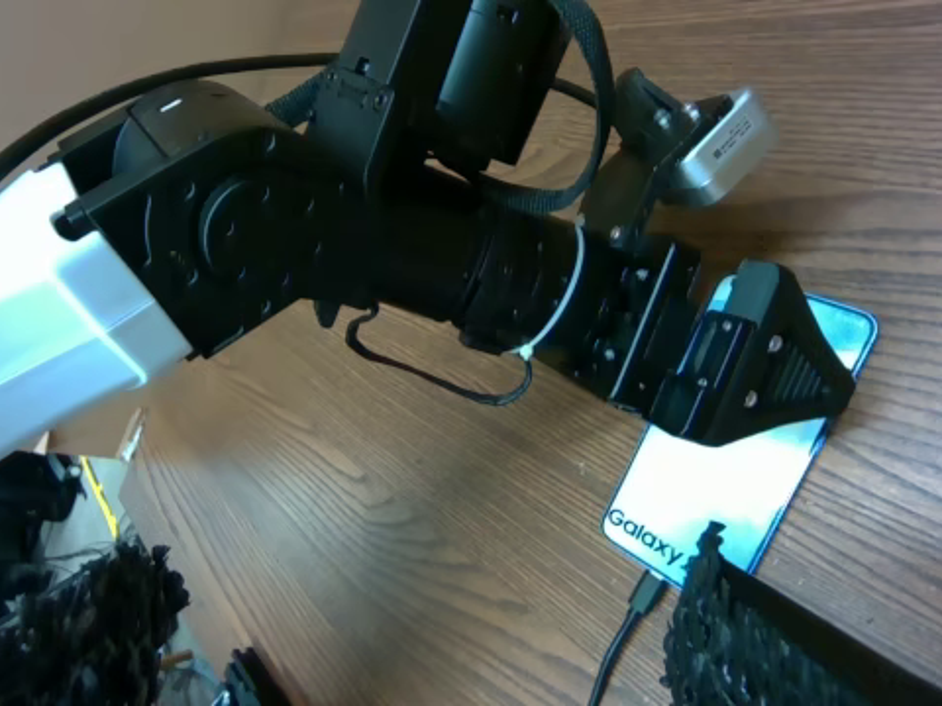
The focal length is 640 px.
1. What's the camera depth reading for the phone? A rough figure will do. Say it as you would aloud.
Thirty-three centimetres
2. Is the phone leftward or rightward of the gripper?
Right
